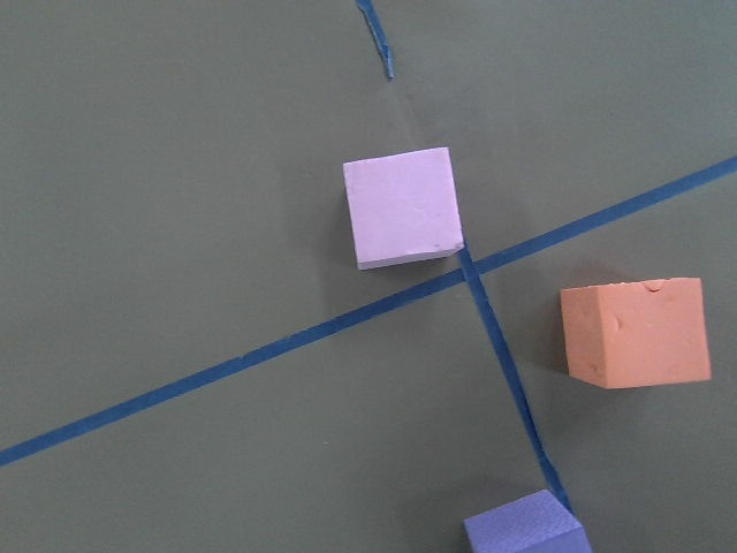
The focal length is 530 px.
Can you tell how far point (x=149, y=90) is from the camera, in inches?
14.1 inches.

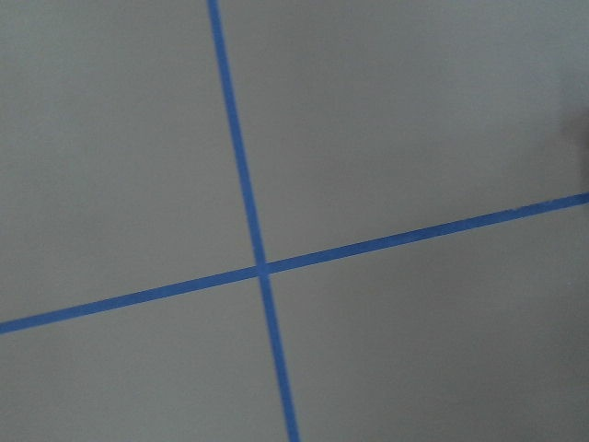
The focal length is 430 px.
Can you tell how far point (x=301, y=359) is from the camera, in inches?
15.1 inches.

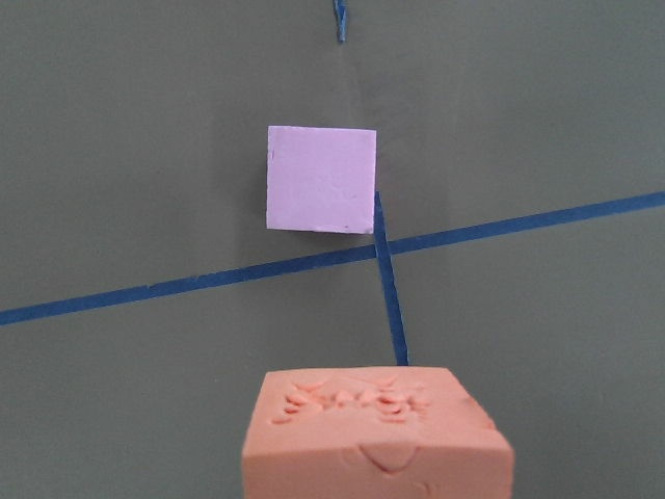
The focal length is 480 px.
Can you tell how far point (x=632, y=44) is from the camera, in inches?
13.2 inches.

